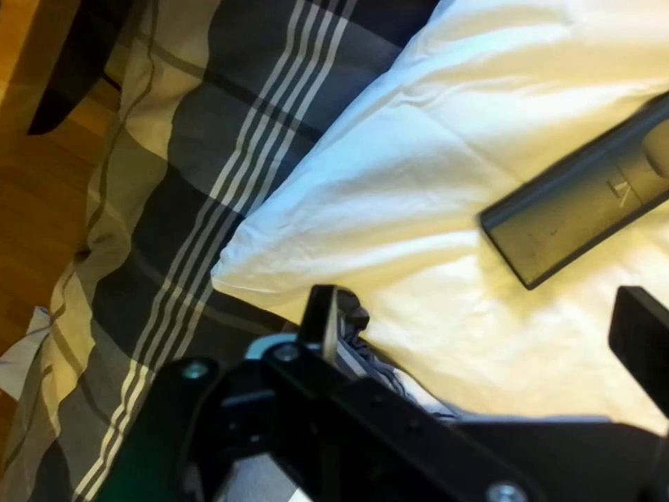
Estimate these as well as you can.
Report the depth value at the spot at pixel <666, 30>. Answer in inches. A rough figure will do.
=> 10 in
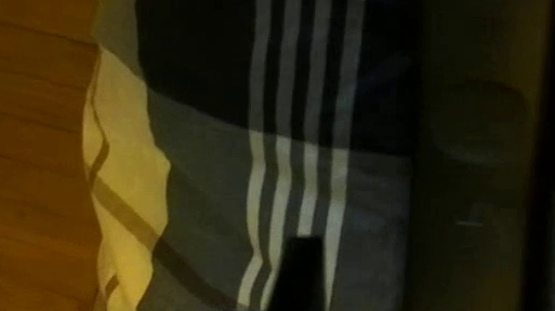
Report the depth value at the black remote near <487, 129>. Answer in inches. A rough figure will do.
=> 9 in
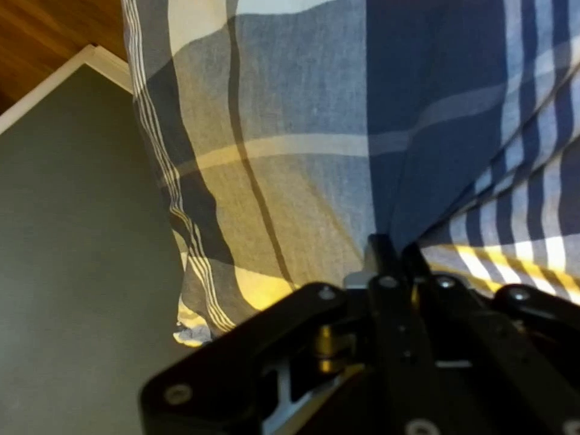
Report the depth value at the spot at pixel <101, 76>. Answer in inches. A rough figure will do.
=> 70 in
